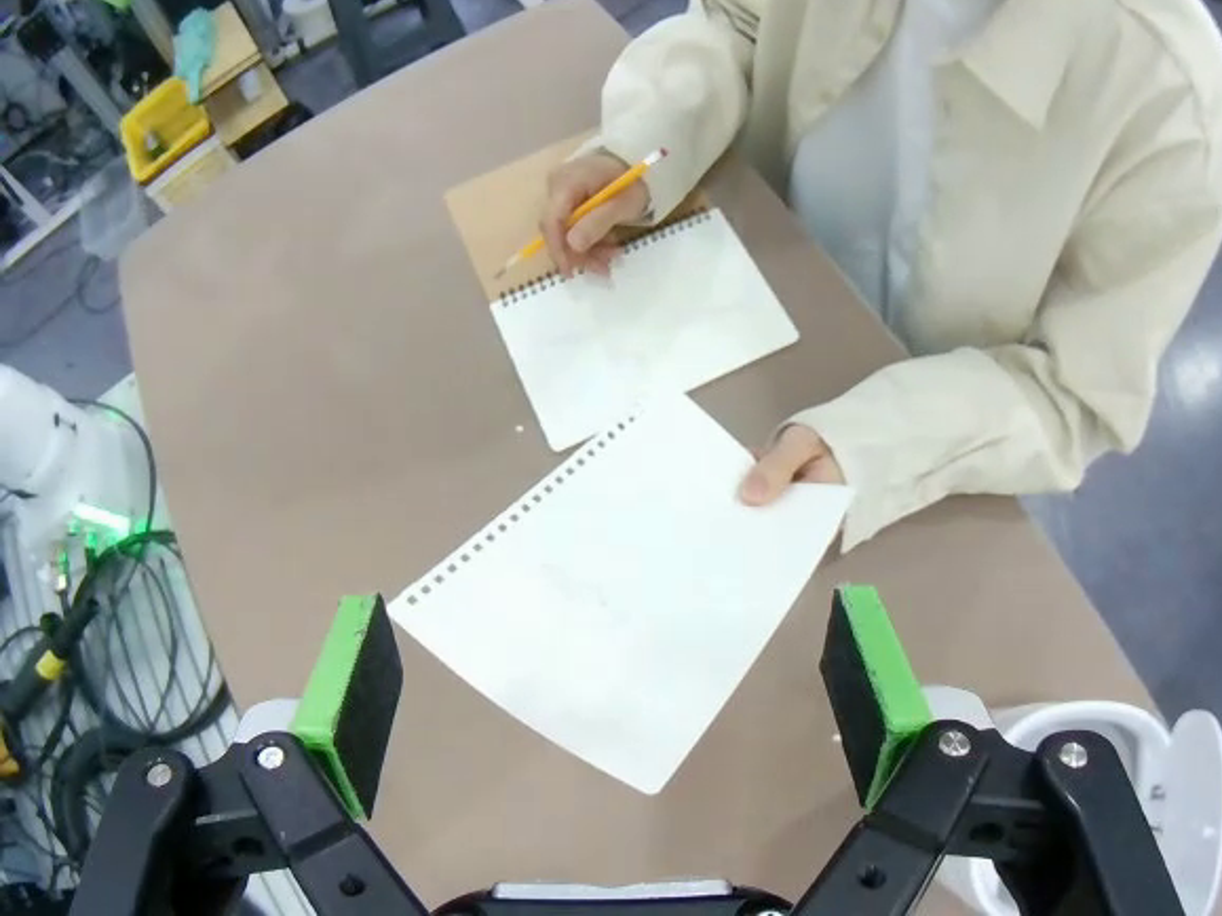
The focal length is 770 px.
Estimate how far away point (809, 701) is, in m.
0.49
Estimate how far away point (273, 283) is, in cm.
63.1
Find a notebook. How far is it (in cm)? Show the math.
Location: (686, 313)
Edge pixels: (499, 324), (725, 219)
Span in the image = √((725 − 499)² + (324 − 219)²) = 249 px
True span ≈ 20.6 cm
Depth = focal length × true span ÷ span in the image = 770 × 20.6 ÷ 249 = 63.7 cm
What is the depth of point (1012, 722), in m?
0.37
